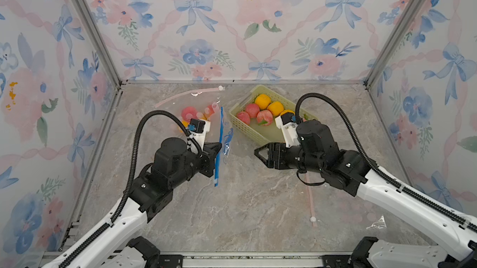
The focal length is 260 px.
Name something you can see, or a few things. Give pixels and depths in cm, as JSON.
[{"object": "pink peach green leaf", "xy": [262, 116], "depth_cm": 102.9}, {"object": "pink peach", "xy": [252, 109], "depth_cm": 104.9}]
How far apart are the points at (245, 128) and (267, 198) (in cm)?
26.4
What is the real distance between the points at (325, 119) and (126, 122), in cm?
82.2
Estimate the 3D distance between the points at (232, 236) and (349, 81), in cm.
88.9
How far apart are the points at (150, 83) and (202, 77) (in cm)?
24.2
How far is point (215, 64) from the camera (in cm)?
119.2
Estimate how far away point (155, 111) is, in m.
0.551
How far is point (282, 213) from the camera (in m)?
0.857
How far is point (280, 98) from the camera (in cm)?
107.0
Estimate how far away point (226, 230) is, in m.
0.825
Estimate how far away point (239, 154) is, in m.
0.993
